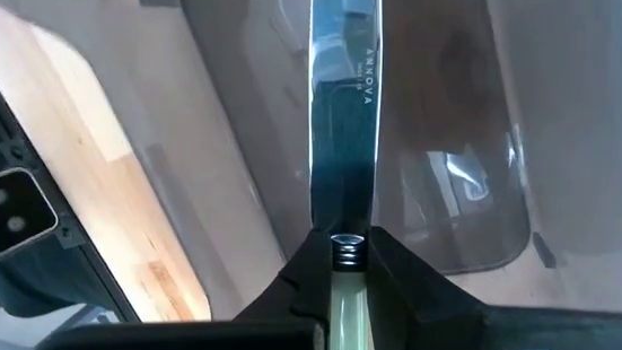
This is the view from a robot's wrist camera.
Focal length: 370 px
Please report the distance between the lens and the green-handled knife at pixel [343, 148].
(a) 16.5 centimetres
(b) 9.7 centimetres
(b)
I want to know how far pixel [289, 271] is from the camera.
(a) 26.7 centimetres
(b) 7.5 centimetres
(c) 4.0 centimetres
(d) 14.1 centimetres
(b)
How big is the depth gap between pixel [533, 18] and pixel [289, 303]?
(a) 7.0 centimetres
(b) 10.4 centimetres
(a)
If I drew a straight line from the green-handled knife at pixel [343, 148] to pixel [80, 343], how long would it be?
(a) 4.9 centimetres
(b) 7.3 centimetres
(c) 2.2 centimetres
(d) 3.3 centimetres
(b)
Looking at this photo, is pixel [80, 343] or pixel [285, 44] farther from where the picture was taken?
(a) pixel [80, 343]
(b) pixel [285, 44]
(b)
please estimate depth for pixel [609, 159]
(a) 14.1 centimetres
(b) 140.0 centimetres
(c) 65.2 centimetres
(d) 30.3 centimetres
(a)
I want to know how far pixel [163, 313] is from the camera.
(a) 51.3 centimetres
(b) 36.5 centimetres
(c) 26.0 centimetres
(c)
